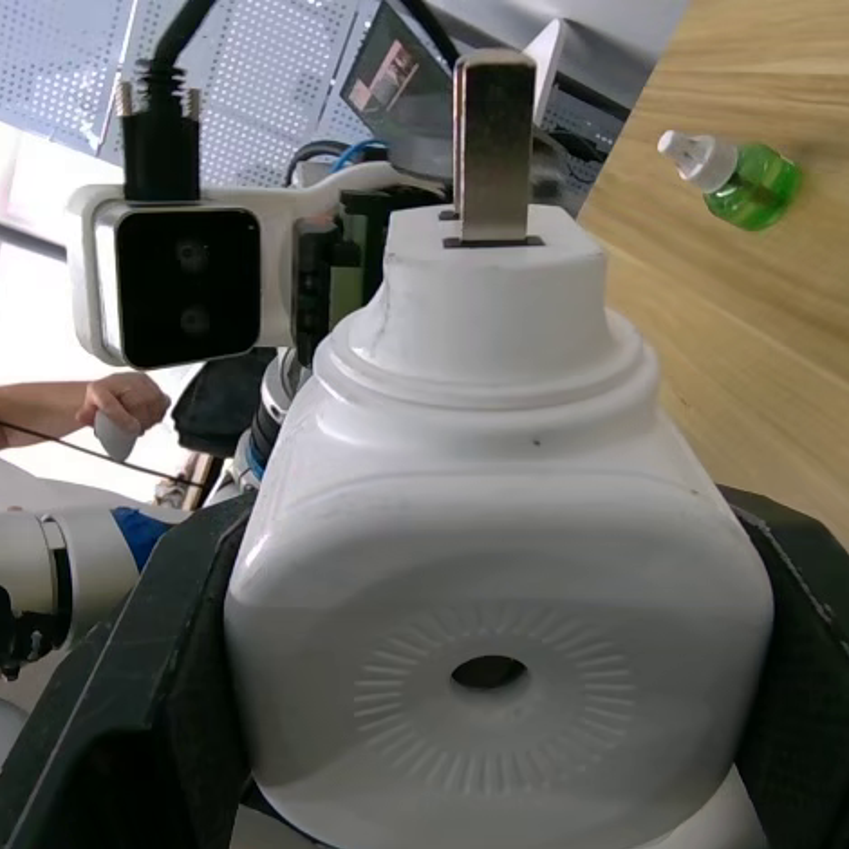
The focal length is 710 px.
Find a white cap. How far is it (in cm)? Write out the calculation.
Location: (699, 158)
Opposite edges: (659, 145), (733, 173)
Apparent span = sqrt((733 - 659)^2 + (173 - 145)^2) = 79 px
Real span: about 4.5 cm
Distance = focal length * real span / apparent span = 710 * 4.5 / 79 = 40.4 cm
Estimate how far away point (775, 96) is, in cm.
44.8
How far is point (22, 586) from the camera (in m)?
0.321
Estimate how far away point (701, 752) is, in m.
0.076
